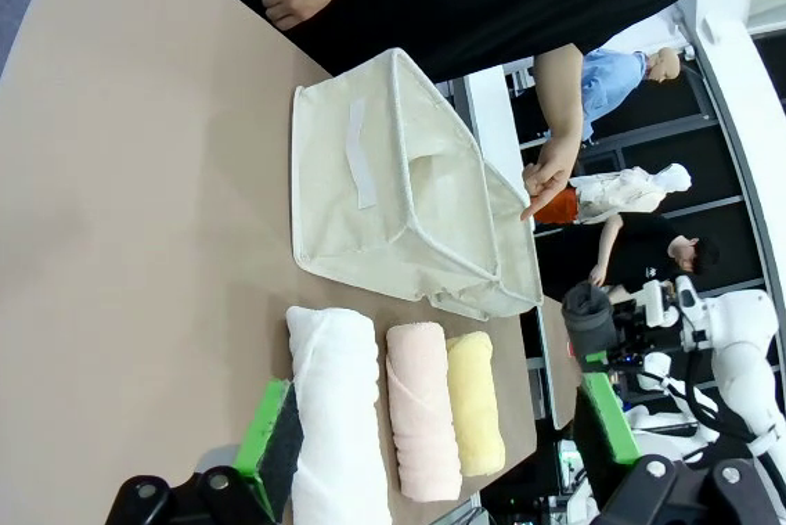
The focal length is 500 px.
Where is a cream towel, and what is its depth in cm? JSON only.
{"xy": [421, 410], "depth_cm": 55.2}
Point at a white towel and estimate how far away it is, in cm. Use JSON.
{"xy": [336, 424], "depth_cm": 38.8}
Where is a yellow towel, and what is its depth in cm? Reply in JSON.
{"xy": [473, 401], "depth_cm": 69.5}
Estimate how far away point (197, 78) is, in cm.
40.0
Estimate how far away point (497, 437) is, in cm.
69.5
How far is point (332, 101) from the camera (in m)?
0.523
